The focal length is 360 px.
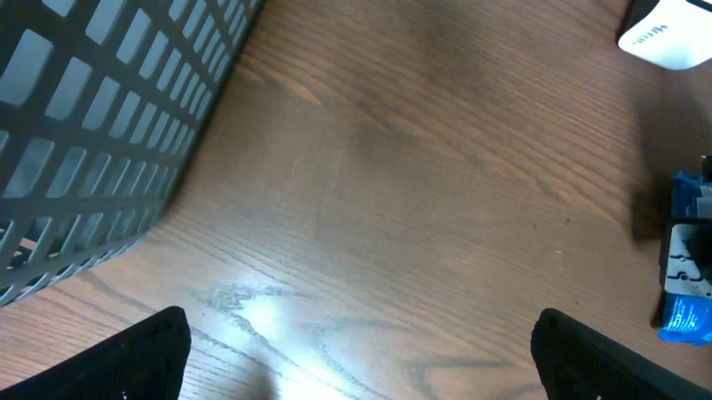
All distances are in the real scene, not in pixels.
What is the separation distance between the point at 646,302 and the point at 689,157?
17.1 centimetres

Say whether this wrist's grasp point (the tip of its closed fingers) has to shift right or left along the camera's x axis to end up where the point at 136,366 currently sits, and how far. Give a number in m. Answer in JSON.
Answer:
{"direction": "left", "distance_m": 0.048}

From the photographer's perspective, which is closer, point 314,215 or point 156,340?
point 156,340

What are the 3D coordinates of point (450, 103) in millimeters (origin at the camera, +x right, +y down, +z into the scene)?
(96, -102, 379)

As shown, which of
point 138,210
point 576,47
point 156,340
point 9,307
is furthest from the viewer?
point 576,47

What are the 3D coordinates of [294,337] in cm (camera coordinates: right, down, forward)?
(-6.4, 13.7, 36.2)

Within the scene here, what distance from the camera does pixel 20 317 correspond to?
0.340m

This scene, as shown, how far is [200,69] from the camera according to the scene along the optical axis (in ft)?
0.866

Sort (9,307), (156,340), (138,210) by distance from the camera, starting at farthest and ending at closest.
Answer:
(9,307), (138,210), (156,340)

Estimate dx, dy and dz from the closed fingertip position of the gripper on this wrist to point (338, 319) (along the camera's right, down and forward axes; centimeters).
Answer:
(-1.9, 8.6, 27.0)

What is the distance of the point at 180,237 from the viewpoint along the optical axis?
0.353 m

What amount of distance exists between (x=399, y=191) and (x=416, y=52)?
14.7 cm

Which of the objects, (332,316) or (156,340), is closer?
(156,340)

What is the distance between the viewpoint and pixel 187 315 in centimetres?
35.2

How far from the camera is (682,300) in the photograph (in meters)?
0.359

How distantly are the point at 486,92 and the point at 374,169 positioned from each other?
146 mm

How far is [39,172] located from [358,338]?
0.974 ft

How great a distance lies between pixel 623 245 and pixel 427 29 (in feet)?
1.042

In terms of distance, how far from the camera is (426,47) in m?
0.378

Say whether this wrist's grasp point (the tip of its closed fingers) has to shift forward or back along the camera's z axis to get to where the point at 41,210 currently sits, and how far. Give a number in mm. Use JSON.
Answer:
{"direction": "forward", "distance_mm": 68}

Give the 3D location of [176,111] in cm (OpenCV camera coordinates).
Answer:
(-12.8, -6.3, 25.4)

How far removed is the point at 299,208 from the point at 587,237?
1.022 ft

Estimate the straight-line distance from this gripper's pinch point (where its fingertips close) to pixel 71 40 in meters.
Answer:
0.154

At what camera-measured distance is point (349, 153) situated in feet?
1.209

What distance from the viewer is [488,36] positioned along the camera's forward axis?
1.260 feet

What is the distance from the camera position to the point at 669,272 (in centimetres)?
32.4
